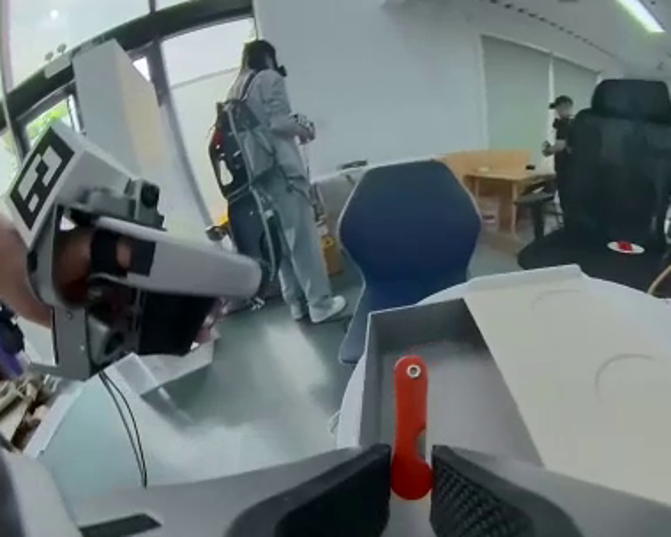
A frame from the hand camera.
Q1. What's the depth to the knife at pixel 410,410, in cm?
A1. ~9.1 centimeters

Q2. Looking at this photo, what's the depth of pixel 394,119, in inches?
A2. ~103.5 inches

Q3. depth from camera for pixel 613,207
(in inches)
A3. ~29.1 inches

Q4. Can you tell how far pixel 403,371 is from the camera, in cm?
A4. ~9.7 centimeters

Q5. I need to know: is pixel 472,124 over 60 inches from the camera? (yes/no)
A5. Yes

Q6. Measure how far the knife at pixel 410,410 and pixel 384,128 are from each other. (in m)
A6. ~2.990 meters

